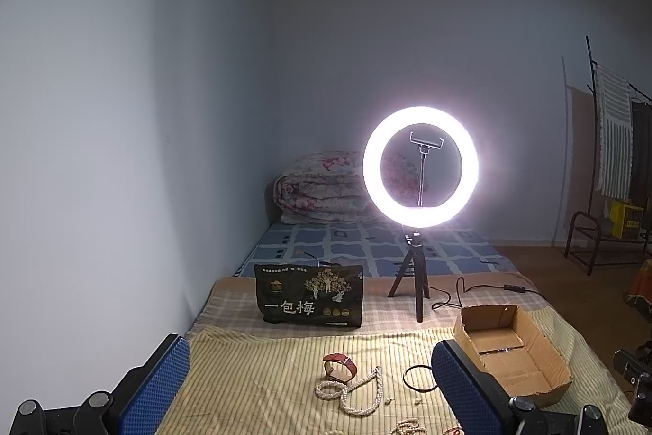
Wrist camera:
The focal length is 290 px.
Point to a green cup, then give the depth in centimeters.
This image doesn't seem to have a green cup in it.
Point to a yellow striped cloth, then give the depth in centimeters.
[236, 431], 39 cm
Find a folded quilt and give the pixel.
[321, 187]
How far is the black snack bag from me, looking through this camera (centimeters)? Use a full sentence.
Relative to the camera, the black snack bag sits at a depth of 64 cm.
